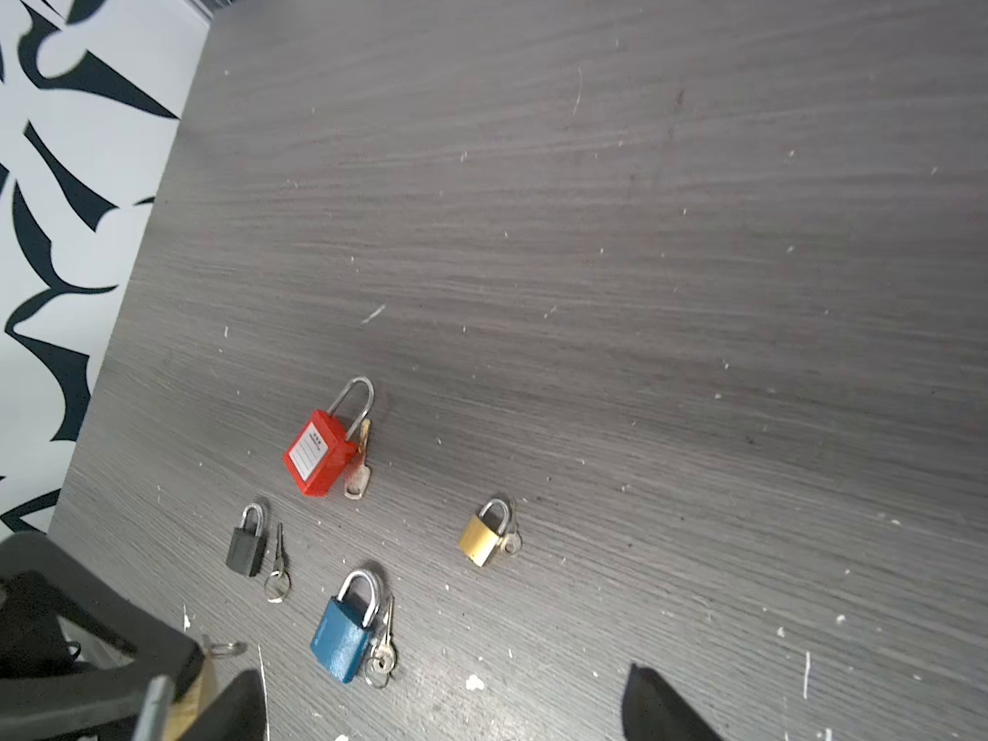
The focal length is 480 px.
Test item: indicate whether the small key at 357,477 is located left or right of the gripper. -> left
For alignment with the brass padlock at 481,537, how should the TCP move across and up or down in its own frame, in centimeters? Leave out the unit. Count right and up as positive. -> 2.1, -9.1
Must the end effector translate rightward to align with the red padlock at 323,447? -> No
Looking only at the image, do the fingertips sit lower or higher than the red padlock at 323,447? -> Lower
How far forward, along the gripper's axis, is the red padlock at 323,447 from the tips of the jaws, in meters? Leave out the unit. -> 0.231
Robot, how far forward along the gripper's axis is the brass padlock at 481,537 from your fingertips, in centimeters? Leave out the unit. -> 15.3
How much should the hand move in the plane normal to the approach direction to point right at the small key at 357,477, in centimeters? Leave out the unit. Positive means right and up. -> -6.1, -10.1
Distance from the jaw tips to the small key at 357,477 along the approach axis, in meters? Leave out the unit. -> 0.226
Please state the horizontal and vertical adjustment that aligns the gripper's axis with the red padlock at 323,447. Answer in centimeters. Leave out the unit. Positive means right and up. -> -8.4, -8.1
